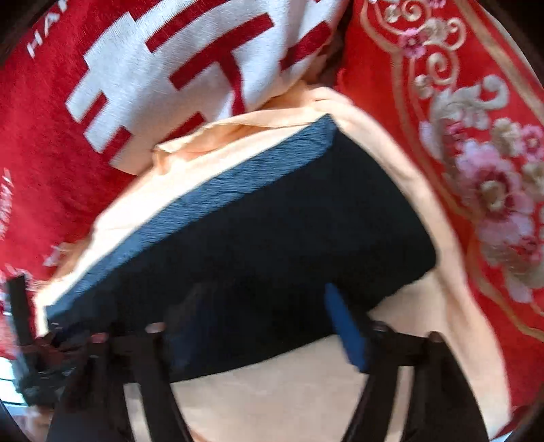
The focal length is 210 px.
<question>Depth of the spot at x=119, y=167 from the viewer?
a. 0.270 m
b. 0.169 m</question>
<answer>b. 0.169 m</answer>
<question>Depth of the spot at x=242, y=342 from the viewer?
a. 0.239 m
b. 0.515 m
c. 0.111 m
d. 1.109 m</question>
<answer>c. 0.111 m</answer>
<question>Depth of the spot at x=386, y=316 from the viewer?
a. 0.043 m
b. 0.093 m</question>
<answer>b. 0.093 m</answer>
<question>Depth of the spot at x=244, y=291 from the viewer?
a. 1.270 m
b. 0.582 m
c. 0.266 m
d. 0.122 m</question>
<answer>d. 0.122 m</answer>
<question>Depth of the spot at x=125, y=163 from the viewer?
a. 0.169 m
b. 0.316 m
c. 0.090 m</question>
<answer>a. 0.169 m</answer>
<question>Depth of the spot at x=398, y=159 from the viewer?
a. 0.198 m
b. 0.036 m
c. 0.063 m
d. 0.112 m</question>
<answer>d. 0.112 m</answer>
